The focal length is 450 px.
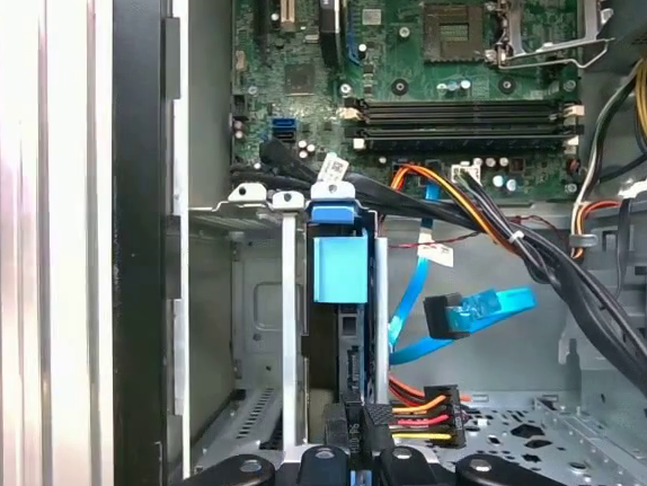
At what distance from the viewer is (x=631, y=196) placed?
0.808 feet

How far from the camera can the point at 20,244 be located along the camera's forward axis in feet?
1.153

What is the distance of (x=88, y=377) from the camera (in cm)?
34.6

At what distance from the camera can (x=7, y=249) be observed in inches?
13.86

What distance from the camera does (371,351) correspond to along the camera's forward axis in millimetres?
190

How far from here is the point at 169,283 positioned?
0.169m

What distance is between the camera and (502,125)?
30.8 cm

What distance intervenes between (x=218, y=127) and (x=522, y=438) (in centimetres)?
26.9

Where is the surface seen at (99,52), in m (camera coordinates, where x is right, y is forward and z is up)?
(-0.176, 0.352, 0.150)

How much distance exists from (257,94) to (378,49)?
0.301 feet

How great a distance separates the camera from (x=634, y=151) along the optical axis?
0.316m

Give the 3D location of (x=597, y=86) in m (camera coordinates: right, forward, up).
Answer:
(0.197, 0.319, 0.113)

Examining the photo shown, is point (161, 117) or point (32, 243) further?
point (32, 243)

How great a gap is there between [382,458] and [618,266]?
7.84 inches

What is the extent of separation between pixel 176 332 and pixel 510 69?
0.922 ft

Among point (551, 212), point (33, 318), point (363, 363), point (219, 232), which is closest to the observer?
point (363, 363)

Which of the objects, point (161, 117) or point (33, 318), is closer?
point (161, 117)

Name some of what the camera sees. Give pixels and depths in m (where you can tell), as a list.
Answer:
- blue data cable (476, 309)
- grey drive cage (256, 305): 0.334 m
- power connector (452, 418): 0.175 m
